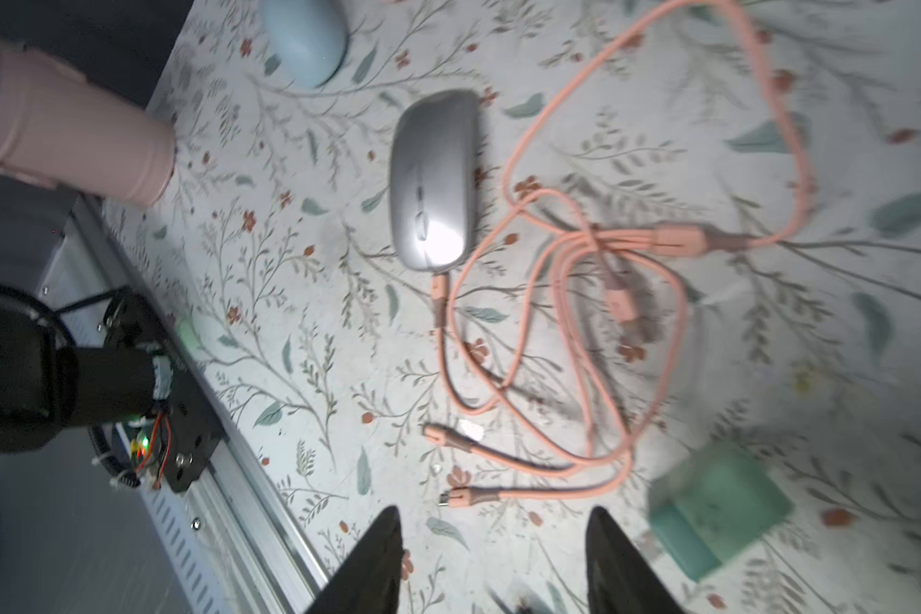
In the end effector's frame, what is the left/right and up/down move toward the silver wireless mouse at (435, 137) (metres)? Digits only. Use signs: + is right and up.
-0.040, 0.081
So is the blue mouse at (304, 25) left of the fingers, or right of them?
left
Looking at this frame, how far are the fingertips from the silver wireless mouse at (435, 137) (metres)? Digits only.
0.205
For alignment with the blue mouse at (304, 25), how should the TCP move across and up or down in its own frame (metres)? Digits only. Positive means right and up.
-0.147, 0.150
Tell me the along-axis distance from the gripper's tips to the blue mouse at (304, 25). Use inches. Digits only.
10.8
